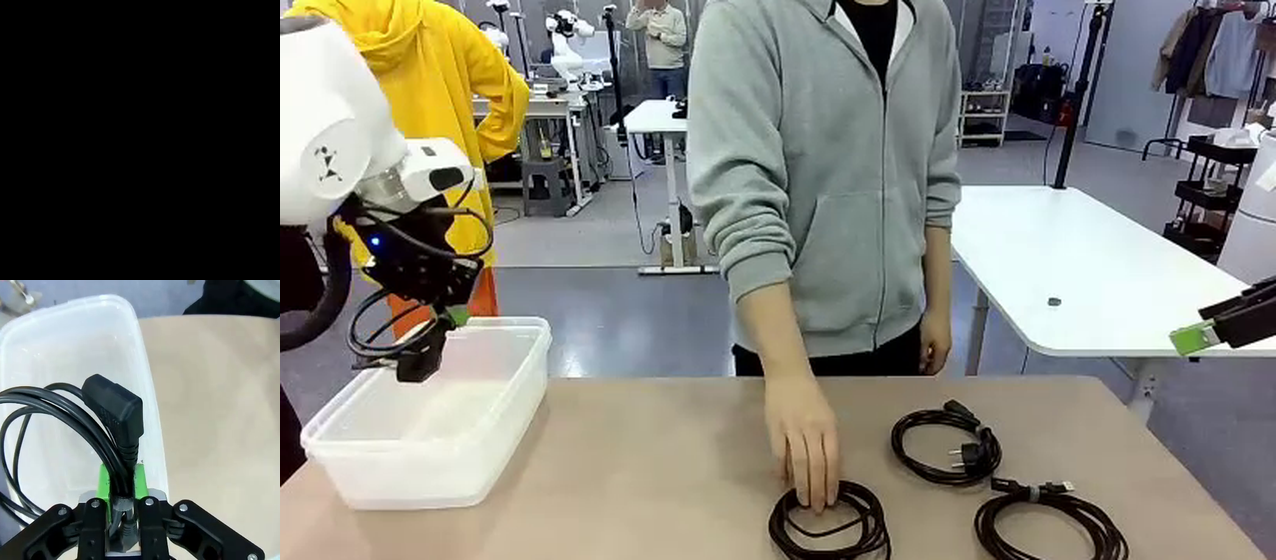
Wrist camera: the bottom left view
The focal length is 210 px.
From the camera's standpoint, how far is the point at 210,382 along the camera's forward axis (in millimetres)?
380

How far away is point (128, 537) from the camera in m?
0.15

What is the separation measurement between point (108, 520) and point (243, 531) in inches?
17.11

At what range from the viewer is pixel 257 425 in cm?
38.8

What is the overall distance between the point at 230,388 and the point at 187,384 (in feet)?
0.29

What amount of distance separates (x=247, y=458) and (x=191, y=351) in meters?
0.24

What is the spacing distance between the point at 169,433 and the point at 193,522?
0.29 meters

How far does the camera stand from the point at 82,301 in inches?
9.98

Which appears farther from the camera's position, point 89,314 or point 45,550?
point 89,314

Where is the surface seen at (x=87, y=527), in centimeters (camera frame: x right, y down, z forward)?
(-2.3, 4.9, 8.5)

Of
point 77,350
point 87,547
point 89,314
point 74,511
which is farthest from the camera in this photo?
point 77,350

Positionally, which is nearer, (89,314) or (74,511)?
(74,511)

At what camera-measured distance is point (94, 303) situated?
0.851 ft

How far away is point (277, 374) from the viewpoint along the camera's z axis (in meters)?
0.39

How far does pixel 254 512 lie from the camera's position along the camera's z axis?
0.39m

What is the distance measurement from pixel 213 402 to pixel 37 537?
1.202ft

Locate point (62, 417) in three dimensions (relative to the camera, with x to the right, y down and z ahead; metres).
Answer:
(-0.045, -0.002, 0.116)

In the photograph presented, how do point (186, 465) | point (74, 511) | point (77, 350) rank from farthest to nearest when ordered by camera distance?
point (186, 465), point (77, 350), point (74, 511)

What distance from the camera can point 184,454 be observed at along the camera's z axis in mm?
379

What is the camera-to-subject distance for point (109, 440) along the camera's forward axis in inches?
4.81

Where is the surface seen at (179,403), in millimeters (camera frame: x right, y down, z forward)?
(71, -30, 377)

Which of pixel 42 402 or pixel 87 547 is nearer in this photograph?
pixel 87 547

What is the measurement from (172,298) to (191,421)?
118.4 cm
